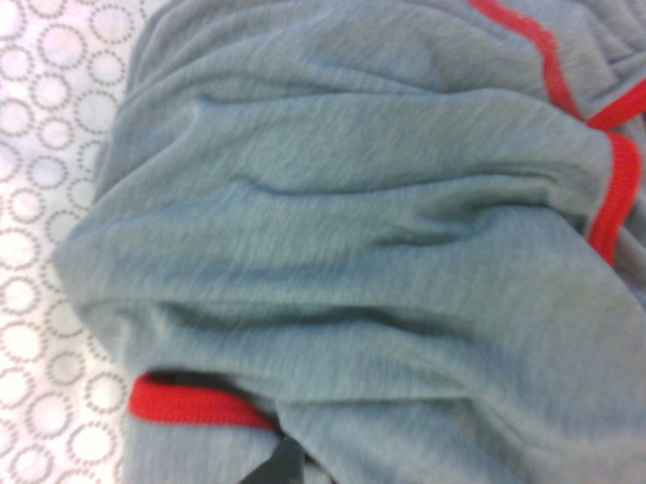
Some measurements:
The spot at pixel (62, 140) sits 189mm from the camera.
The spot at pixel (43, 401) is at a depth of 183mm.
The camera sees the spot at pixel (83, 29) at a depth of 190mm.
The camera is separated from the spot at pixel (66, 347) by 183mm.
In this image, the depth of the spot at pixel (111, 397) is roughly 184mm.
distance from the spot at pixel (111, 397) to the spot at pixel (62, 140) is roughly 79mm
